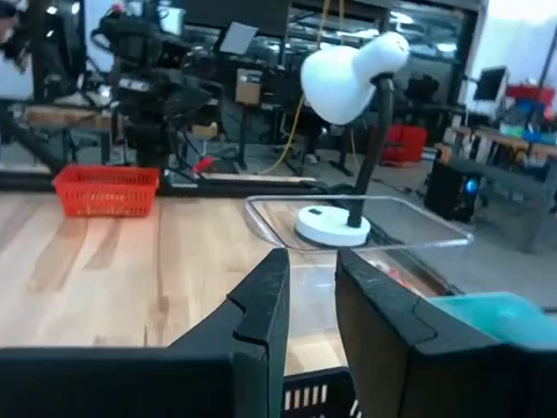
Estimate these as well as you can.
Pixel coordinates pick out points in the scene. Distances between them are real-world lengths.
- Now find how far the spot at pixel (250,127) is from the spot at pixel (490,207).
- 2.72m
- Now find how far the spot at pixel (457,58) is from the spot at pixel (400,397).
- 5.72m
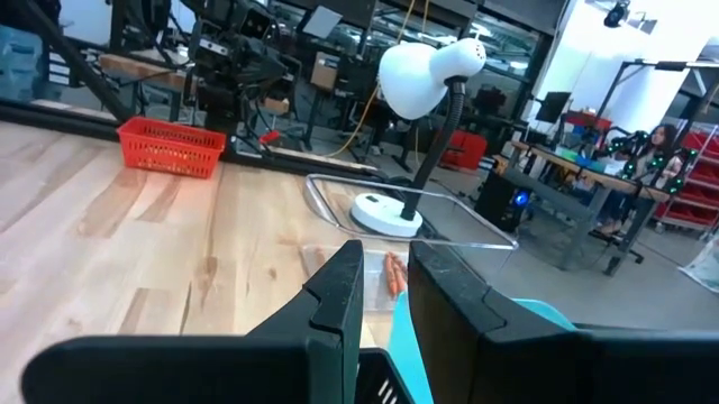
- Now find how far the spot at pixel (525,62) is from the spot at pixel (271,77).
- 5.29m
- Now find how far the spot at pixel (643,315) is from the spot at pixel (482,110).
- 3.22m
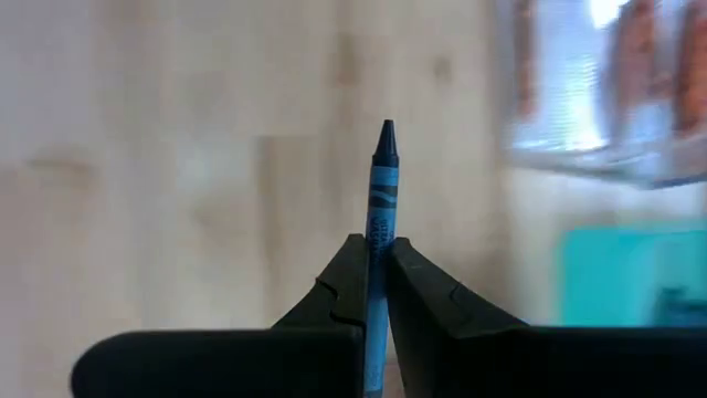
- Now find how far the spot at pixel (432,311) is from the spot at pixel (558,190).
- 0.25m
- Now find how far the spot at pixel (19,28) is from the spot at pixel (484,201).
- 0.29m
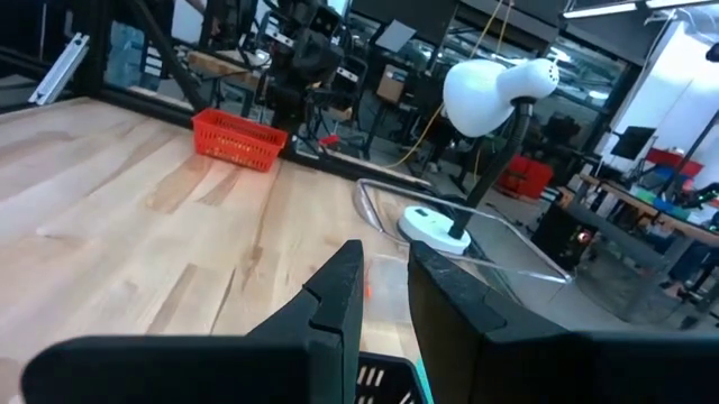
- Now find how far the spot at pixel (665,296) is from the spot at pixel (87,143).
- 4.06m
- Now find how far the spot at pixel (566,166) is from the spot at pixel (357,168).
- 4.83m
